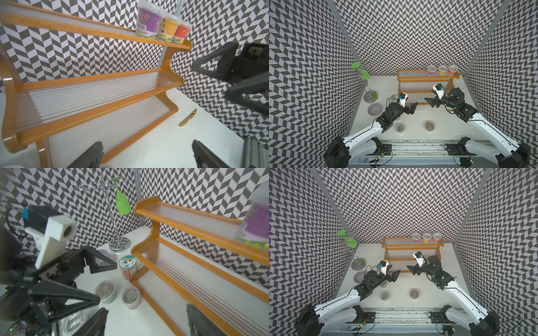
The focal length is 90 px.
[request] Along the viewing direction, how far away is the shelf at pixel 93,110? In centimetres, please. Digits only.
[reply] 19.5
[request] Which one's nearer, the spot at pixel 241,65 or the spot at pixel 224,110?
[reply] spot at pixel 241,65
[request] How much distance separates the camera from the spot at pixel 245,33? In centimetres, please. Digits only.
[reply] 44.1
